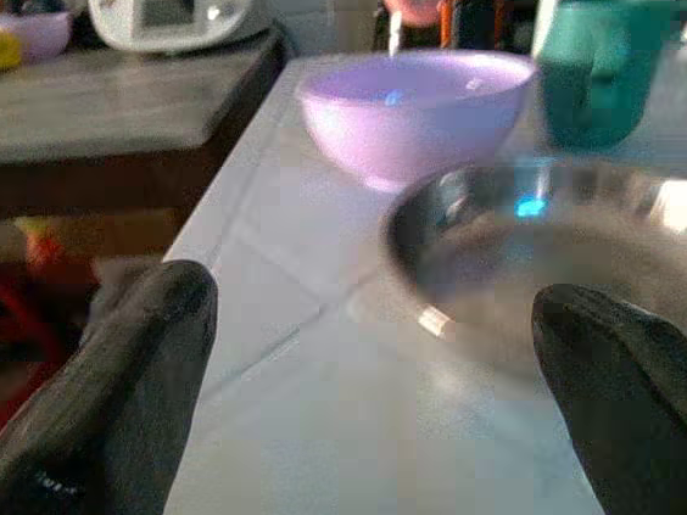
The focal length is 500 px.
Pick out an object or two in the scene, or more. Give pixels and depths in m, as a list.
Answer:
- steel bowl [558,252]: 0.235 m

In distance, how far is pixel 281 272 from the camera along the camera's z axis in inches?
9.66

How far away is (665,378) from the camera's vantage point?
65mm

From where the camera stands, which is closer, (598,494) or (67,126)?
(598,494)

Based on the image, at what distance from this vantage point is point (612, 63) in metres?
0.295

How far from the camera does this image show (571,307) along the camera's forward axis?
0.288ft

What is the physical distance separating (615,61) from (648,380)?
29.1 cm

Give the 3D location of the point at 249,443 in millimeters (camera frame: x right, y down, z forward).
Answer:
(-31, 60, 159)

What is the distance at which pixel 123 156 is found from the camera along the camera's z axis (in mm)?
493

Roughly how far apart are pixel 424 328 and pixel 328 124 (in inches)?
5.51

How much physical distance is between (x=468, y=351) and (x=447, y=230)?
78mm

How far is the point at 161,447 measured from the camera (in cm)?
7.3

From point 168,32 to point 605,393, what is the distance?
2.804 feet

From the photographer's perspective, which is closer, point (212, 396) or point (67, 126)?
point (212, 396)

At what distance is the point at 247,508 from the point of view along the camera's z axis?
13.9 cm

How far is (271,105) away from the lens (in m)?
0.529

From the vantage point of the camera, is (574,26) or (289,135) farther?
(289,135)

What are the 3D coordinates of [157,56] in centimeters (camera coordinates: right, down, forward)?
(-30.6, -33.1, 81.3)
